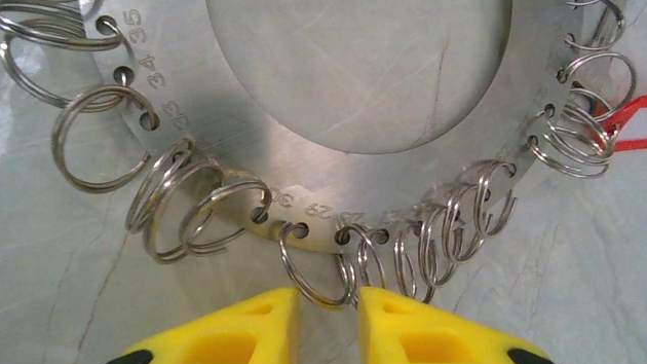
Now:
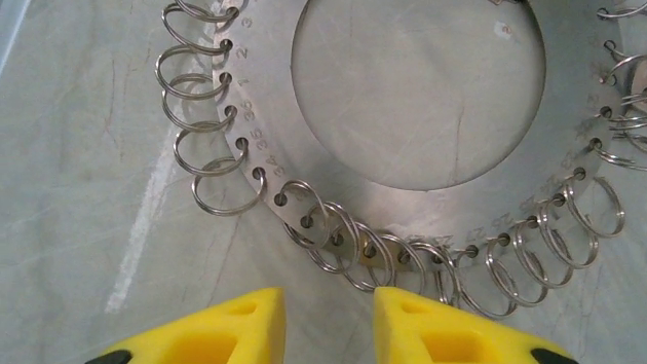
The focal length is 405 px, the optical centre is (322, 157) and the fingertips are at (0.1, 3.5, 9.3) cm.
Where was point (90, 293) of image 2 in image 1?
out of view
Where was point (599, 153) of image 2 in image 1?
[549, 124]
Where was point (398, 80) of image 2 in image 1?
out of view
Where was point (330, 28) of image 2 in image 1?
out of view
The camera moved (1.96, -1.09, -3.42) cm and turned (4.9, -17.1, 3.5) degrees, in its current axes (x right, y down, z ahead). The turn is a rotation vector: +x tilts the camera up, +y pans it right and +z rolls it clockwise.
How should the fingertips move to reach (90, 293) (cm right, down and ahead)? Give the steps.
Match in image 1: out of view, so can't triangulate
Depth by eye ~ 13.3 cm
Right of the camera = (x - centre x) * depth / focal length = (90 - 322) * 13.3 / 405 = -7.6 cm
Down from the camera = (y - centre y) * depth / focal length = (293 - 157) * 13.3 / 405 = 4.5 cm
Offset = (right, down, depth) - fingertips = (-7.6, 4.5, 13.3) - (0.1, 3.5, 9.3) = (-7.7, 1.0, 4.0) cm
Would the fingertips close on that exact spot? no
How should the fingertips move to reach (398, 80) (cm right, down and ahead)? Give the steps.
Match in image 1: out of view, so can't triangulate
Depth by eye ~ 14.0 cm
Right of the camera = (x - centre x) * depth / focal length = (398 - 322) * 14.0 / 405 = 2.6 cm
Down from the camera = (y - centre y) * depth / focal length = (80 - 157) * 14.0 / 405 = -2.7 cm
Offset = (right, down, depth) - fingertips = (2.6, -2.7, 14.0) - (0.1, 3.5, 9.3) = (2.5, -6.2, 4.7) cm
Would the fingertips close on that exact spot? no
